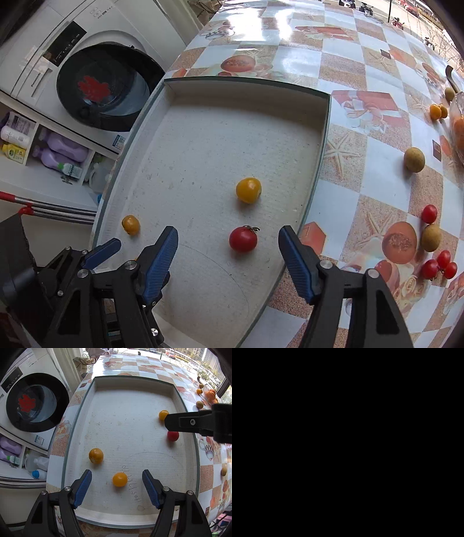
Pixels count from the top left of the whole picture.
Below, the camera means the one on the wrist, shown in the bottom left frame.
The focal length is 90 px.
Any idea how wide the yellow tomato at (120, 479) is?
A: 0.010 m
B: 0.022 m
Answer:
B
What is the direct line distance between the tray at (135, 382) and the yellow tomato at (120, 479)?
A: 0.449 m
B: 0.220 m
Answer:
B
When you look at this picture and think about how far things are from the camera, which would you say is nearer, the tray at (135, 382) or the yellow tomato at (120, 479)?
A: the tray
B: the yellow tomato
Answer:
B
